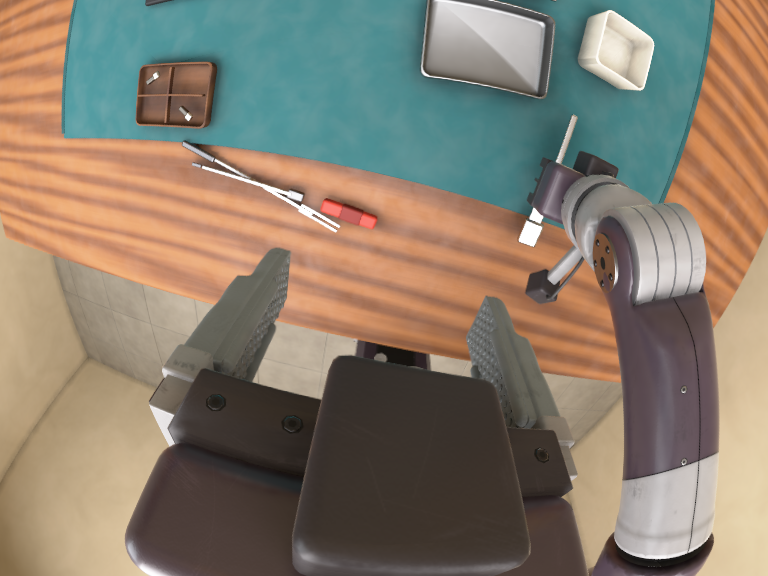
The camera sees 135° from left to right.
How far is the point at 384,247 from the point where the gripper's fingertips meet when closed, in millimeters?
297

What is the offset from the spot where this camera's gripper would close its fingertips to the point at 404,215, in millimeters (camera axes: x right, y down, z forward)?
(27, -100, 265)

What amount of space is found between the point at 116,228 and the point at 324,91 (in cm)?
44.2

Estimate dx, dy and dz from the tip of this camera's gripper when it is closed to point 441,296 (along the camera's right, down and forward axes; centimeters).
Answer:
(8.6, 0.8, 32.9)

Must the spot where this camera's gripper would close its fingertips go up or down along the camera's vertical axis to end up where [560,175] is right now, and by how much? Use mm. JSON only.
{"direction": "up", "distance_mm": 99}

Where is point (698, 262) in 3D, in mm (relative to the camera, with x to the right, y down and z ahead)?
(175, -14, 122)

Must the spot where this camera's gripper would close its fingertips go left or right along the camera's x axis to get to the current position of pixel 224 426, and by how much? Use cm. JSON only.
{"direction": "left", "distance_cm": 3.3}

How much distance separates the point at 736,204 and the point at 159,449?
8.715ft

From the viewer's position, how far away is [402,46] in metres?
0.304

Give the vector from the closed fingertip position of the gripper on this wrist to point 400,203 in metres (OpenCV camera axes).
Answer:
(0.021, -0.114, 0.257)

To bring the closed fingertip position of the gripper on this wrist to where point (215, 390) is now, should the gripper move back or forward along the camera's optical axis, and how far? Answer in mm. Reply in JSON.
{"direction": "back", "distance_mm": 94}

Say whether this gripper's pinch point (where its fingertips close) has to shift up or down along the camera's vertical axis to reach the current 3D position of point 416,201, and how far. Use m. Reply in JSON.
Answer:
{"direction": "up", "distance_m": 0.116}

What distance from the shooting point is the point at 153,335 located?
1599 millimetres

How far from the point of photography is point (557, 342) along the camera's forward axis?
528mm

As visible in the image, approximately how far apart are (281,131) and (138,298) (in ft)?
5.490

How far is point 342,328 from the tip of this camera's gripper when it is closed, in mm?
381

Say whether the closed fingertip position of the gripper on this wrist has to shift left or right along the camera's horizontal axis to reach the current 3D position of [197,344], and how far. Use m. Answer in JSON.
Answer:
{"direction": "left", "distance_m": 0.056}

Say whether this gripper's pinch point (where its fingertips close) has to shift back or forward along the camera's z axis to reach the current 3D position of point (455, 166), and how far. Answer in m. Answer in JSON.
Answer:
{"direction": "forward", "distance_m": 0.221}

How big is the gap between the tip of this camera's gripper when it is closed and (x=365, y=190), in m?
0.282

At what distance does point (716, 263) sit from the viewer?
417 millimetres
